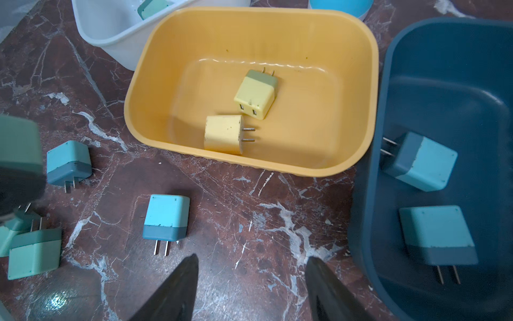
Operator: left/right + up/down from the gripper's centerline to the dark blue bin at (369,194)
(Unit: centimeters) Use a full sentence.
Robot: In the plane at right angles to the fingers, the tool must move to align with the dark blue bin at (369,194) by 9.0 cm right and 0.5 cm up.
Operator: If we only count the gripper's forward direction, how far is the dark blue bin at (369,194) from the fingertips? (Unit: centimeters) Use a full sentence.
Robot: Along the tool axis, the dark blue bin at (369,194) sits beyond the tool tip by 5.1 cm.
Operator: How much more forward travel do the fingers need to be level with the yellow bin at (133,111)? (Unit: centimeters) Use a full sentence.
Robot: Looking down the gripper's axis, the fingertips are behind the yellow bin at (133,111) by 13.2 cm.
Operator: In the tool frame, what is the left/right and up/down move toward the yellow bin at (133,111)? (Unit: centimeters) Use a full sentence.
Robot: Getting the TCP in line with the yellow bin at (133,111) takes 12.8 cm left and 4.6 cm up.
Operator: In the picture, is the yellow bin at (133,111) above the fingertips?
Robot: Yes.
